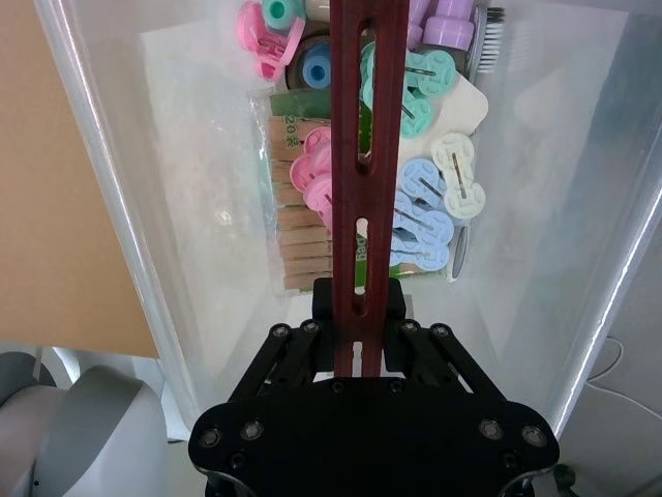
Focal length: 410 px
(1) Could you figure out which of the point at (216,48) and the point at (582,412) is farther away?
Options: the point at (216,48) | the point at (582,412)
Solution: the point at (582,412)
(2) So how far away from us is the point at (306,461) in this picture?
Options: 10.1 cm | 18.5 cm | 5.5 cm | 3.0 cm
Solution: 10.1 cm
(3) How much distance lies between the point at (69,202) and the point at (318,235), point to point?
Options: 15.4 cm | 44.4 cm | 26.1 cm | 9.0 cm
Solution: 26.1 cm
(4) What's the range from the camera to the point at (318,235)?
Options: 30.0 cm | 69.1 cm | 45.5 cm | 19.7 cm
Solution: 30.0 cm
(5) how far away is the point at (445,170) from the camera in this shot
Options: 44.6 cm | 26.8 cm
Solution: 26.8 cm
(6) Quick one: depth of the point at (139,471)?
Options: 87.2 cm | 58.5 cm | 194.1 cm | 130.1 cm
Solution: 58.5 cm
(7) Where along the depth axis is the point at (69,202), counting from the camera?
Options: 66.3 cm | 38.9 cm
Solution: 38.9 cm
